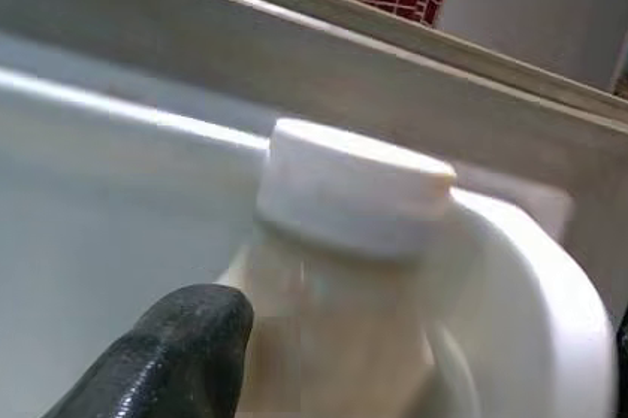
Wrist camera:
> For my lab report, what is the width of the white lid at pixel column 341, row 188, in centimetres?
Approximately 2.1 centimetres.
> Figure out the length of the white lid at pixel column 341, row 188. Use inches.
Approximately 1.3 inches.
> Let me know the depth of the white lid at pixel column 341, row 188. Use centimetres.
Approximately 10.7 centimetres.
